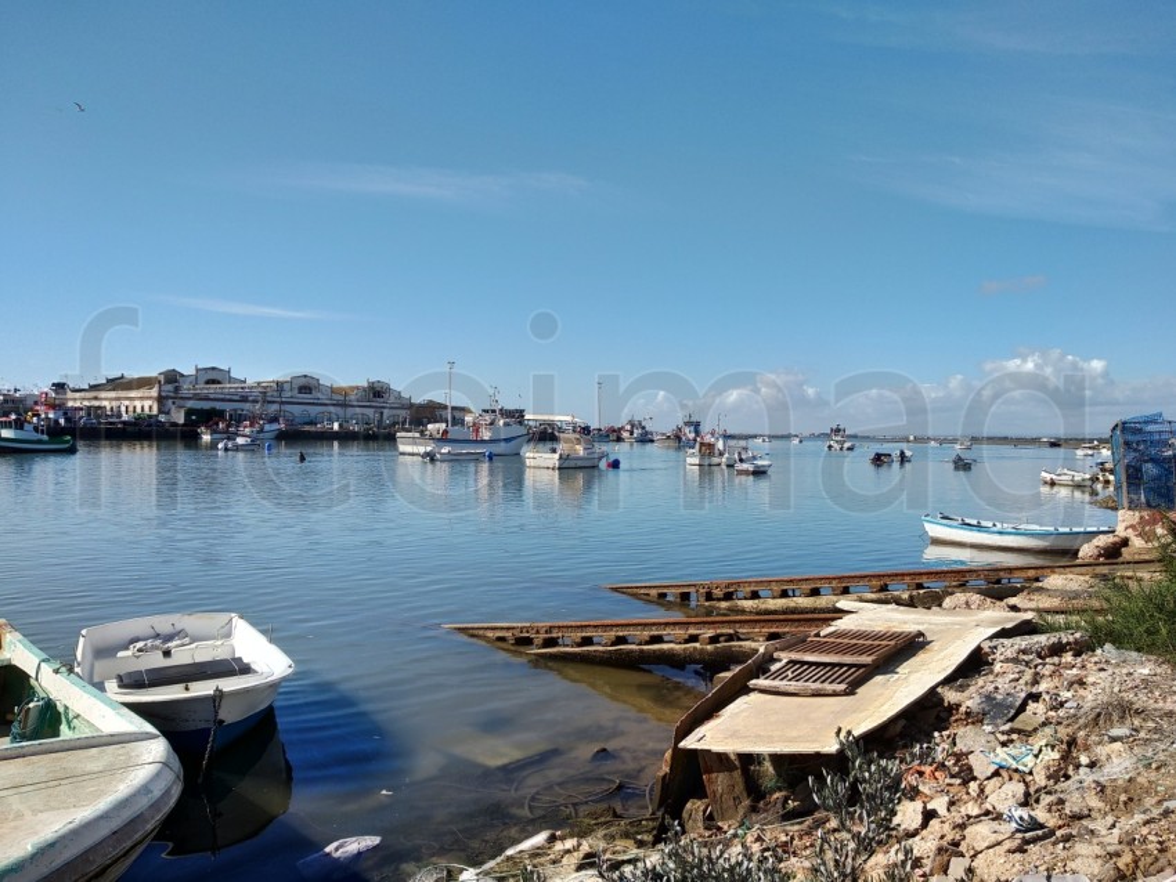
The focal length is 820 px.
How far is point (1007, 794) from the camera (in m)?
6.250
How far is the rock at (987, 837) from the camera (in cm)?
553.9
